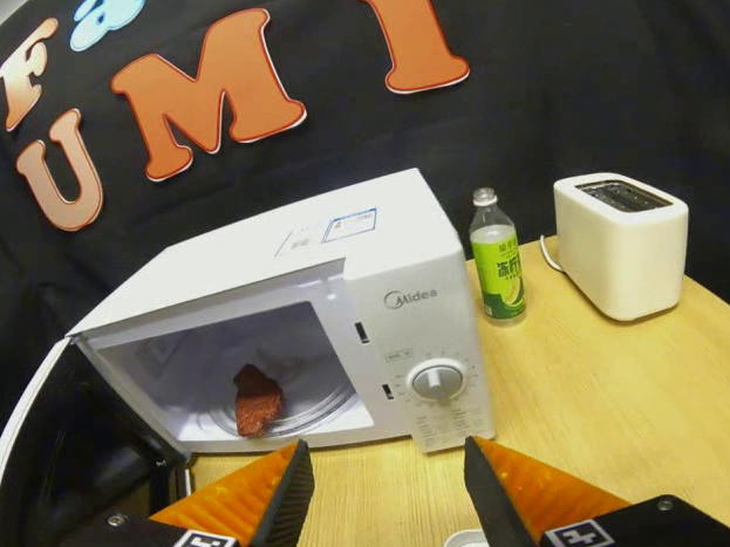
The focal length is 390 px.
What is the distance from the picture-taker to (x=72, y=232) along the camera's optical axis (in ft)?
2.310

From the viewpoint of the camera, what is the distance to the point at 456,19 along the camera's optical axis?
510 mm

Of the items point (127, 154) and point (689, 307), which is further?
point (127, 154)

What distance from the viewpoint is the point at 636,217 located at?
1.036 ft

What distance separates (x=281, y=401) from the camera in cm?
41.3

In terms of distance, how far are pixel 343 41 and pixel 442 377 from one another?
0.622 m

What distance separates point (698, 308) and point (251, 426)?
584 millimetres

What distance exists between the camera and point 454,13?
19.85 inches

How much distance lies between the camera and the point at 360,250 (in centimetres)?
24.3

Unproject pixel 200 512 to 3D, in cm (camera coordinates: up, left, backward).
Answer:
(-8.3, 5.2, -8.5)

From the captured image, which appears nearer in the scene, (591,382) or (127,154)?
(591,382)

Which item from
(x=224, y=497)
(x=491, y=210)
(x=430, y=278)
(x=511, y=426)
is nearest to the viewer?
(x=224, y=497)

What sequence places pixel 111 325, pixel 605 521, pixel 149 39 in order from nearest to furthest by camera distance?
pixel 605 521 < pixel 111 325 < pixel 149 39

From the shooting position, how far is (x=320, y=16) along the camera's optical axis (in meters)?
0.513

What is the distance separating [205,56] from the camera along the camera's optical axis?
0.539m

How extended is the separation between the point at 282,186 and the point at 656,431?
0.700 m

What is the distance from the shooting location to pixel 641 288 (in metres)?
0.347

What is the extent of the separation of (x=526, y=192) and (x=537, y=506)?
2.259 ft

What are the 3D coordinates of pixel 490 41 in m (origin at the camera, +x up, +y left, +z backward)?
(0.477, -0.221, -0.528)

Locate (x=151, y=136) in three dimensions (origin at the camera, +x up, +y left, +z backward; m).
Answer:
(0.306, 0.421, -0.607)

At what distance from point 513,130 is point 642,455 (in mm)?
617

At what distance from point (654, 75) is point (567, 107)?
272mm

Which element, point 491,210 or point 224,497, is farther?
point 491,210
